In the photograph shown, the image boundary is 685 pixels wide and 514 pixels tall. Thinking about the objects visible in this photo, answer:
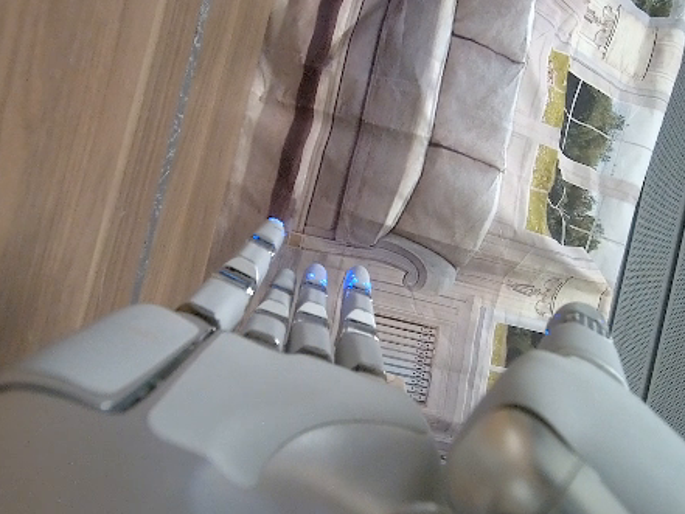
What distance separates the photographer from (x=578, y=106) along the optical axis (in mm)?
715

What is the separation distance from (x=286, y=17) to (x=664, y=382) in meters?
1.568

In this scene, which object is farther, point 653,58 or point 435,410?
point 653,58

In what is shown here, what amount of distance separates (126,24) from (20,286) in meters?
0.164

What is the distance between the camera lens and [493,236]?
608 mm

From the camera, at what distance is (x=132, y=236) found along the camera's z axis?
1.013 feet

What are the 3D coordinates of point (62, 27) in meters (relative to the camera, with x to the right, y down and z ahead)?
(-0.142, -0.108, 0.184)

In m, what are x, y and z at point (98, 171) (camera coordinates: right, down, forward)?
(-0.165, -0.053, 0.240)

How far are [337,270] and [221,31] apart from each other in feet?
1.165

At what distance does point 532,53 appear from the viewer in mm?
634

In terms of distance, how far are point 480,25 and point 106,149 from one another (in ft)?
2.035

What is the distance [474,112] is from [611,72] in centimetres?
37.2

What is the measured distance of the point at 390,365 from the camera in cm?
64.0

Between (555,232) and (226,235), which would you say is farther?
(555,232)

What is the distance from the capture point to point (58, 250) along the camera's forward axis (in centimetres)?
21.8

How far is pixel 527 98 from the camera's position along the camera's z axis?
2.072ft

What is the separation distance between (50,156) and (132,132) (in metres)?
0.086

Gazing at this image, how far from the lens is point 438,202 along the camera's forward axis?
58.5 centimetres

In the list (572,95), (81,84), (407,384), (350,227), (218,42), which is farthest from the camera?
(572,95)

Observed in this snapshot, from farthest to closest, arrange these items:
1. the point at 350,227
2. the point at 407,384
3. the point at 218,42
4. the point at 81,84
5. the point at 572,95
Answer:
the point at 572,95, the point at 407,384, the point at 350,227, the point at 218,42, the point at 81,84

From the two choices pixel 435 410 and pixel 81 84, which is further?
pixel 435 410

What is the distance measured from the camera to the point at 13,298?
0.191 metres

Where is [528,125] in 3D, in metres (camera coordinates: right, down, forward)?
(0.333, -0.216, 0.628)
